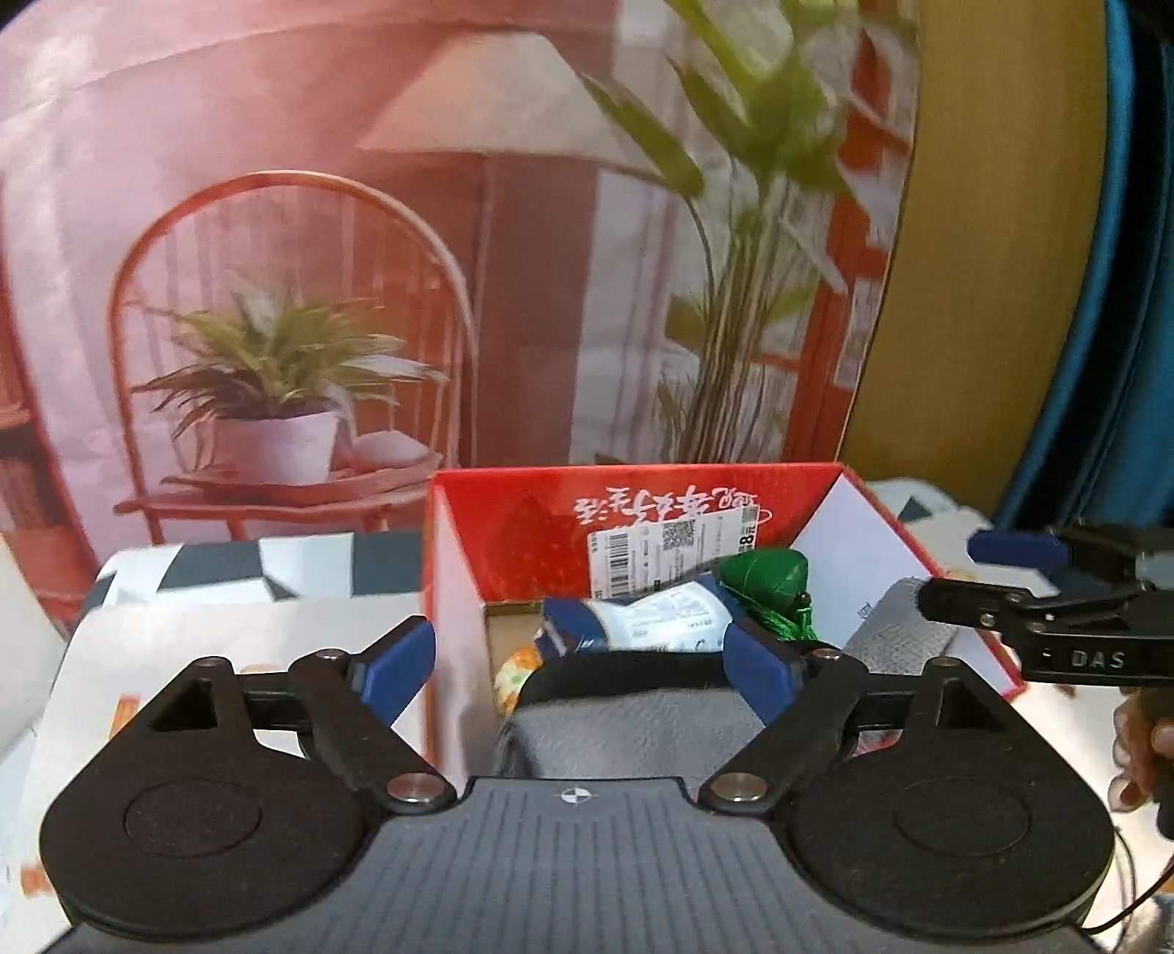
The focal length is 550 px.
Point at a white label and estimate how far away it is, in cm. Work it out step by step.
Pixel: (637, 558)
Endpoints: (589, 568), (756, 534)
Size in pixels = √((756 - 589)² + (568 - 534)²) = 170 px
Actual size ≈ 12.2 cm
Distance = focal length × actual size / size in pixels = 550 × 12.2 / 170 = 39.5 cm
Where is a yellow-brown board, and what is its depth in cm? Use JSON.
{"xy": [972, 293], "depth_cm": 53.7}
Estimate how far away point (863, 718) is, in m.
0.079
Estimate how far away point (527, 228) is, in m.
0.453
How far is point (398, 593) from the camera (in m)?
0.399
